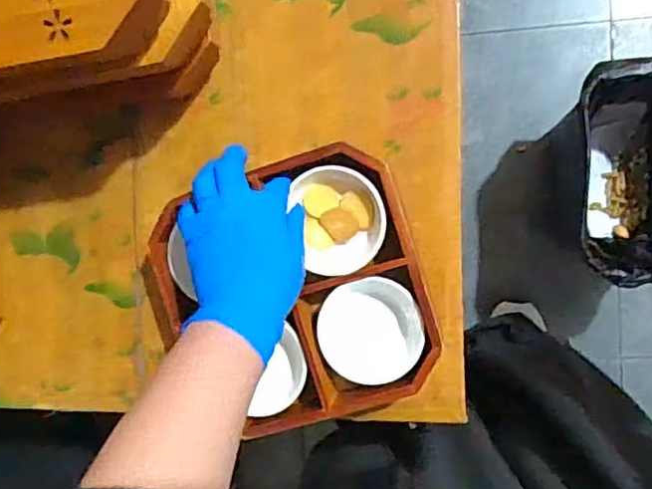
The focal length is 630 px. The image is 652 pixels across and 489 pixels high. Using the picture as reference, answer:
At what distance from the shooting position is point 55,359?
1.966 ft

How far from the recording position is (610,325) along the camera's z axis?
116.2 centimetres

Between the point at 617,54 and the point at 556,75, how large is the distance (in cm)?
10.8

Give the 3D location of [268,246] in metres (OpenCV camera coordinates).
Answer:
(-0.040, 0.001, 0.440)

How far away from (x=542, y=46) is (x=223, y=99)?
0.827 meters

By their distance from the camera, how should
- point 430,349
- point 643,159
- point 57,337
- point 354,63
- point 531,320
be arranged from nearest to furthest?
point 430,349 → point 354,63 → point 57,337 → point 643,159 → point 531,320

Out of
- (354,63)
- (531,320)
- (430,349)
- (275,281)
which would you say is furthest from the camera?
(531,320)

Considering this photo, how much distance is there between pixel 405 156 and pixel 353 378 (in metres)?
0.190

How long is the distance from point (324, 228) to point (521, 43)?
0.849 metres

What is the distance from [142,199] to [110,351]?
14.5cm

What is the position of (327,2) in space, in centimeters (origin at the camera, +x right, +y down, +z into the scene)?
(0.2, -20.7, 53.6)

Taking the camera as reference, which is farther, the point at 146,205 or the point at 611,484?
the point at 146,205

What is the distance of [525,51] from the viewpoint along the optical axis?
1.185 m

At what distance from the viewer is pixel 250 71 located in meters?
0.546

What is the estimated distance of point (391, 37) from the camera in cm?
52.6

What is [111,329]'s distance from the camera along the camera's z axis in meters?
0.585

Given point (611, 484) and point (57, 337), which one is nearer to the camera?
point (611, 484)

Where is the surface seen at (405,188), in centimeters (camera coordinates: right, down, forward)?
(6.8, -4.7, 53.1)

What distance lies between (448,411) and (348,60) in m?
0.313

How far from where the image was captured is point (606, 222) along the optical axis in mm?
1051

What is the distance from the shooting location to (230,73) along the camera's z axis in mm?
549

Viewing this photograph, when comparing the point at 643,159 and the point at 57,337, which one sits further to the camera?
the point at 643,159

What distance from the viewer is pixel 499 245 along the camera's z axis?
3.859 ft
